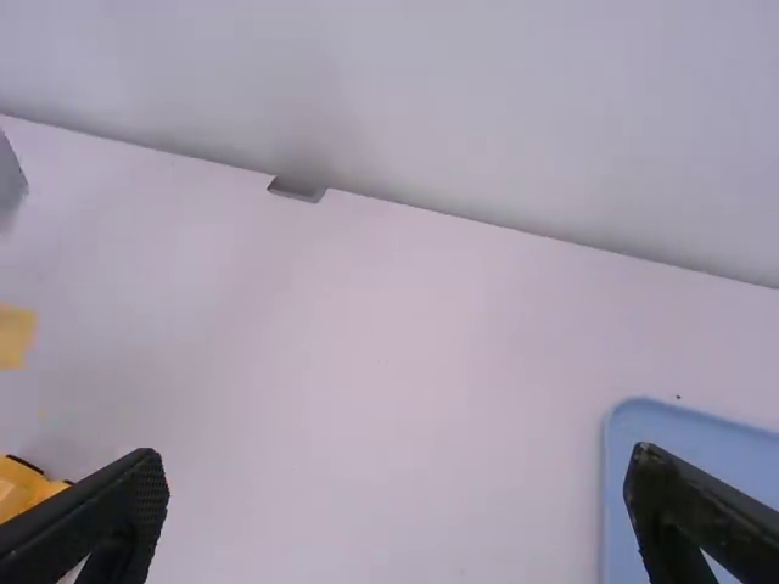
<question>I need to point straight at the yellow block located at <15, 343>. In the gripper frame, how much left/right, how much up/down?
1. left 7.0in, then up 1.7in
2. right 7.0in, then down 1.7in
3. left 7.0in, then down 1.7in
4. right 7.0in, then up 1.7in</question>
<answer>3</answer>
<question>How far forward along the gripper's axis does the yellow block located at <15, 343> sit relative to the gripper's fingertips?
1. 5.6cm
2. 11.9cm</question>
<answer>2</answer>
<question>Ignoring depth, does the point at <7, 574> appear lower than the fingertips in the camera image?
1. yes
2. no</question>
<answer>1</answer>
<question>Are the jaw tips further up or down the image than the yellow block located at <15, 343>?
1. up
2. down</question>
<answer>2</answer>
